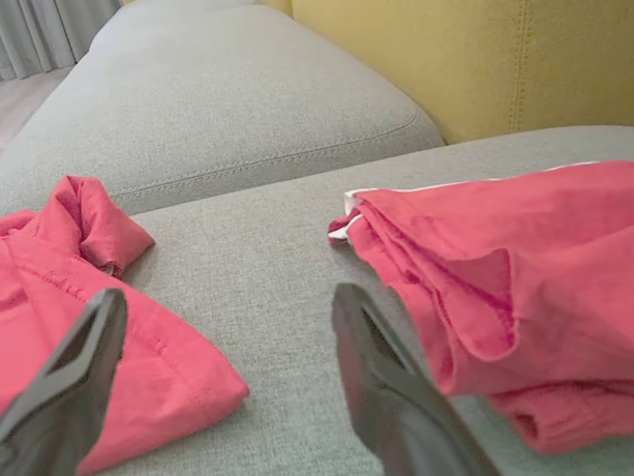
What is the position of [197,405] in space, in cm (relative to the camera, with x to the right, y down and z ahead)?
(-4.2, 6.0, 17.6)

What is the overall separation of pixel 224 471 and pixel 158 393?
1.44 inches

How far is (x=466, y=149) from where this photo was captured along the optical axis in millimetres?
421

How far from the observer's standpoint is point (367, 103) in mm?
593

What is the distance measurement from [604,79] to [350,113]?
229 millimetres

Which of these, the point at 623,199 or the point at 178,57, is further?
the point at 178,57

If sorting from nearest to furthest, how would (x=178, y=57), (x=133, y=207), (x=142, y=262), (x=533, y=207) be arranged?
1. (x=533, y=207)
2. (x=142, y=262)
3. (x=133, y=207)
4. (x=178, y=57)

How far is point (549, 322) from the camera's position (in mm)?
153

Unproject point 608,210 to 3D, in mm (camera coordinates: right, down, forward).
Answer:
(121, -11, 240)

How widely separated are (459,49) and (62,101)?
0.587 meters

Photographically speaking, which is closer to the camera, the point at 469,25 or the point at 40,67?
the point at 469,25

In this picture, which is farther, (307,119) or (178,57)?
(178,57)

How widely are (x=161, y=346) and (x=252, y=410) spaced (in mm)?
46

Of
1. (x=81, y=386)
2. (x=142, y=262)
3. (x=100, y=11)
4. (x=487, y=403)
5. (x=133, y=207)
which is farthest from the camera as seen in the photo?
(x=100, y=11)

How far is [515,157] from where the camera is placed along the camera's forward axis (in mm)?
394

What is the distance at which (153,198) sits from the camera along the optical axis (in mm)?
513

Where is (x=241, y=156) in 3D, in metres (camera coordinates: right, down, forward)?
(-0.078, -0.084, 0.527)

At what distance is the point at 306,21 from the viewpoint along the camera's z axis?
1.277m

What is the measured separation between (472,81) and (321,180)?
0.267 m

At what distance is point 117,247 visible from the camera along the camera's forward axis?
0.264 metres

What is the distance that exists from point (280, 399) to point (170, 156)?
39.6 cm

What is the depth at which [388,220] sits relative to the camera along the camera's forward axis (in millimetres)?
218

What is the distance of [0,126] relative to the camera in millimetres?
2117
